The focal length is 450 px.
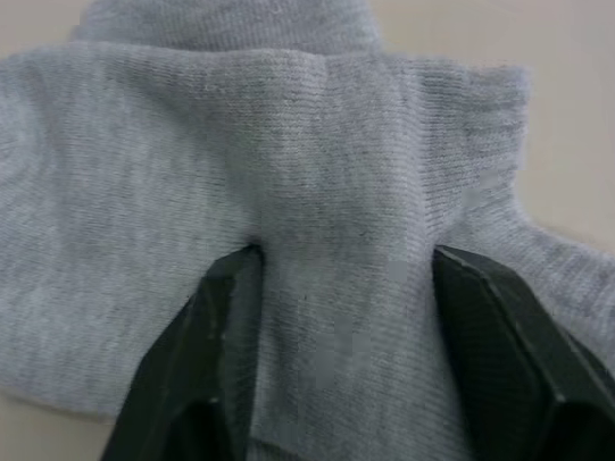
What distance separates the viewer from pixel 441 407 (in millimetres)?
76

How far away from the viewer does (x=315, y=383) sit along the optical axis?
83 mm

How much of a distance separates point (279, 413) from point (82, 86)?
0.271 feet

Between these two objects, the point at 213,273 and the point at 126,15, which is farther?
the point at 126,15

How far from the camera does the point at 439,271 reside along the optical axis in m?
0.086

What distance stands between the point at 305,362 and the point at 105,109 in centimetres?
7.0

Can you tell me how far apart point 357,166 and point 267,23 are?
0.045 meters

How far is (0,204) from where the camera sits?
9.6 centimetres

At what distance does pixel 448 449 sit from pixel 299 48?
0.088 metres

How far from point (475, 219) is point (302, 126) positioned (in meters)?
0.042

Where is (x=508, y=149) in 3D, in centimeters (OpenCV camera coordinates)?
(4.3, -1.7, 9.5)

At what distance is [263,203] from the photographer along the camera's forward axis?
93 millimetres

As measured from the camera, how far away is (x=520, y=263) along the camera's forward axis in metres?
0.093

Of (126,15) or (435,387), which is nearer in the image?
(435,387)

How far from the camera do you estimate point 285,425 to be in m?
0.084

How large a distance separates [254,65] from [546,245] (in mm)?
71

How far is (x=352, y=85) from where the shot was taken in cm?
9.2

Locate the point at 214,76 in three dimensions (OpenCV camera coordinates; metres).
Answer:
(-0.019, -0.032, 0.091)

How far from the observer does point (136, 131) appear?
9.8 centimetres

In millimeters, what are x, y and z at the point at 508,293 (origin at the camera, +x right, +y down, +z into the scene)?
(32, 10, 71)
